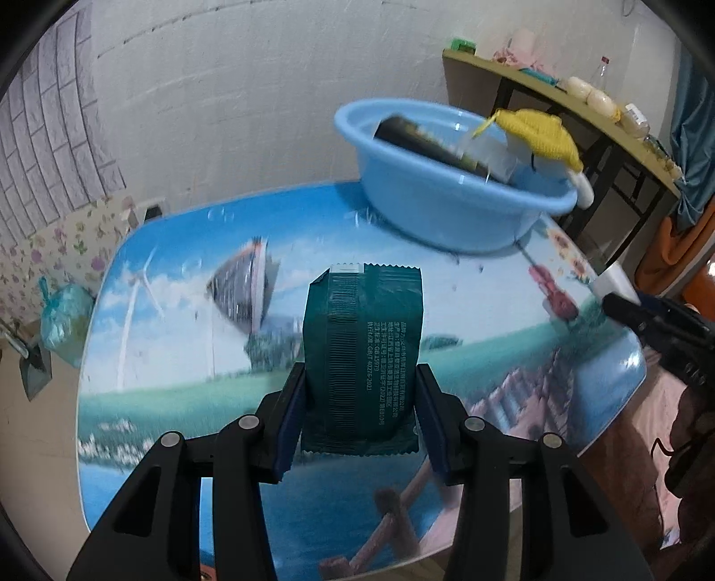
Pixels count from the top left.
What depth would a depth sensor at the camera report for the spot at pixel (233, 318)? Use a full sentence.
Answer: The spot at pixel (233, 318) appears at a camera distance of 172 mm.
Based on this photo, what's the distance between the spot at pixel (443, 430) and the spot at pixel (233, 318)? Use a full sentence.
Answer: As the crow flies, the spot at pixel (443, 430) to the spot at pixel (233, 318) is 150 mm.
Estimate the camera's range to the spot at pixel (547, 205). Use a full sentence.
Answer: Relative to the camera, the spot at pixel (547, 205) sits at a depth of 156 mm.
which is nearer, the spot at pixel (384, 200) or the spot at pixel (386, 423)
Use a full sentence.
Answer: When the spot at pixel (384, 200) and the spot at pixel (386, 423) are compared by distance to the camera, the closer is the spot at pixel (386, 423).
